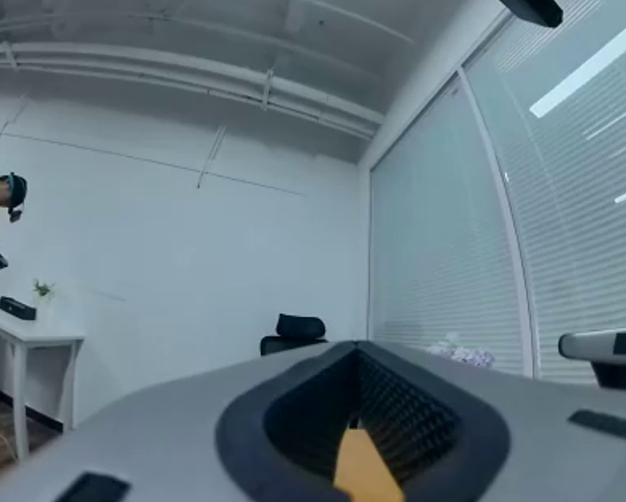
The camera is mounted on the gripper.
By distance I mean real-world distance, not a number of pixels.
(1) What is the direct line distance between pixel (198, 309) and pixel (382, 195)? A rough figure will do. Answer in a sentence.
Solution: distance from pixel (198, 309) to pixel (382, 195) is roughly 1.5 m
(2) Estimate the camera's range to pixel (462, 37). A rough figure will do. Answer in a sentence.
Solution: Seen from the camera, pixel (462, 37) lies at a depth of 0.9 m.
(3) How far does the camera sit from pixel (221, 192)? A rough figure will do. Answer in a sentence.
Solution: In this image, the depth of pixel (221, 192) is roughly 1.8 m.
